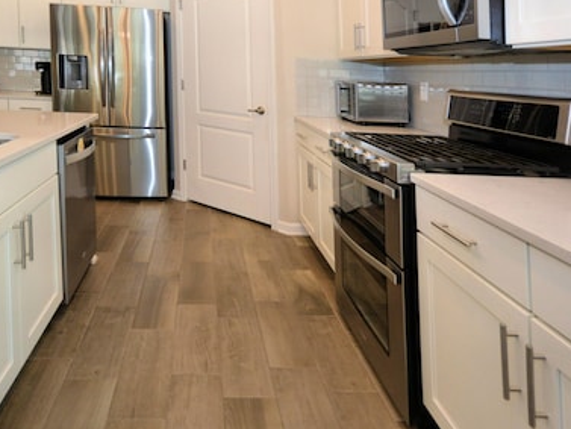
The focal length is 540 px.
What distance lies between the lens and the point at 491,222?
1320 mm

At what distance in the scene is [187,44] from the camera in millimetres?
4535

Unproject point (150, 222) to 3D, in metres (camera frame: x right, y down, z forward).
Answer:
(-1.08, 0.06, 4.25)

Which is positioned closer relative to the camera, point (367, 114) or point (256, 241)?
point (367, 114)

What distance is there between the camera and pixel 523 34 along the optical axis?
1.65m

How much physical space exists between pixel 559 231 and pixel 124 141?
4254 mm

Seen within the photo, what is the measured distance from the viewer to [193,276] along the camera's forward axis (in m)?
3.15

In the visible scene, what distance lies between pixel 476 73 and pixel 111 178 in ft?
11.3

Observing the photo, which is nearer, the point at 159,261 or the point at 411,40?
the point at 411,40

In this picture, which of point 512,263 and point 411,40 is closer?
point 512,263

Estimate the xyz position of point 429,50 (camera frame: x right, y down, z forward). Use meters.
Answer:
(0.58, -0.68, 2.31)

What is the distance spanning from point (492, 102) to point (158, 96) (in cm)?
331

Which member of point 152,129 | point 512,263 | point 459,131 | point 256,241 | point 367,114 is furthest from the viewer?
point 152,129

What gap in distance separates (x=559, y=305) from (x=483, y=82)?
159cm

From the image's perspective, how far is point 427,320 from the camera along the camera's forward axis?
1745 millimetres

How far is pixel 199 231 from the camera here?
4044 mm

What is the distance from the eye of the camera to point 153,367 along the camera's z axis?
2141 mm

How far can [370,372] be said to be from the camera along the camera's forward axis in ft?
7.23

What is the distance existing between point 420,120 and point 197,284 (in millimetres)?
1585

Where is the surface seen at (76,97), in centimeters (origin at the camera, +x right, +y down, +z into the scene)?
(-192, -107, 473)

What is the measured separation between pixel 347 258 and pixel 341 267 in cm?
13

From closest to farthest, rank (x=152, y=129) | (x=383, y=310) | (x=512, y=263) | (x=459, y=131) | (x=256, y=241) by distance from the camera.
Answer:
(x=512, y=263)
(x=383, y=310)
(x=459, y=131)
(x=256, y=241)
(x=152, y=129)

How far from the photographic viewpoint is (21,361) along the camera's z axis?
73.9 inches
